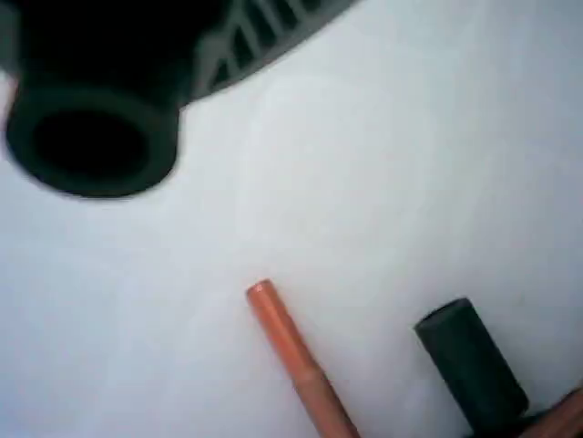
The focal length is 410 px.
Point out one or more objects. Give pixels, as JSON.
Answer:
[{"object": "loose sleeve", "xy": [470, 360]}, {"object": "black sleeve", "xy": [91, 137]}]

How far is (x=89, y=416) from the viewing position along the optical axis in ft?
0.855
